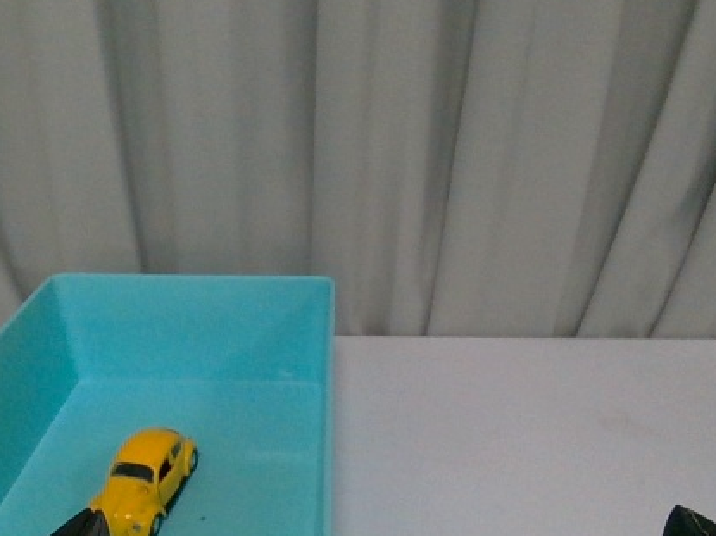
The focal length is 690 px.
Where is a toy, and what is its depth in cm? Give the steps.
Pixel: (154, 462)
Opposite edges: (111, 467), (171, 501)
Apparent span = √((171 − 111)² + (501 − 467)²) = 69 px
True span ≈ 4.4 cm
Distance from the camera = focal length × true span ÷ apparent span = 690 × 4.4 ÷ 69 = 44.0 cm
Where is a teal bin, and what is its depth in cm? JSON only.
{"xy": [109, 355], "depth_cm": 60.2}
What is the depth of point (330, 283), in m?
0.550
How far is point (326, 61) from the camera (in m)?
0.493
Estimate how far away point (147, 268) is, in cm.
59.9
